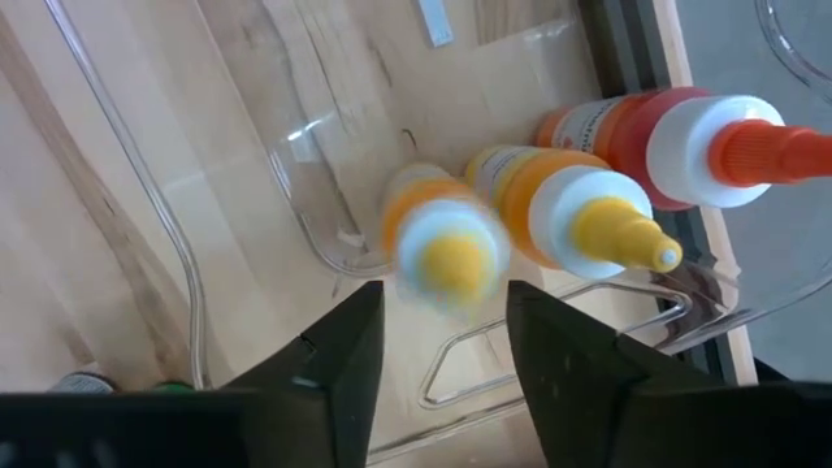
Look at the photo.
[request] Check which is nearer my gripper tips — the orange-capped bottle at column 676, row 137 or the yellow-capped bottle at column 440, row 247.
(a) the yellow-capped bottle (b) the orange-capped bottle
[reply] a
